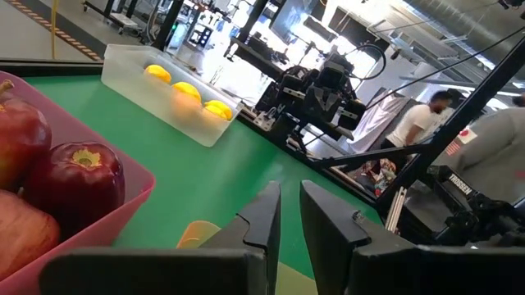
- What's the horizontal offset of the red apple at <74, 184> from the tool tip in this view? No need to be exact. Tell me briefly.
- For the red apple at <74, 184>: 14 centimetres to the left.
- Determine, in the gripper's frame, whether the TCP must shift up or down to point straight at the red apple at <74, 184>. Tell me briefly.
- The gripper should go down.
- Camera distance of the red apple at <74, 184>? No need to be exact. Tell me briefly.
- Looks like 19 centimetres.
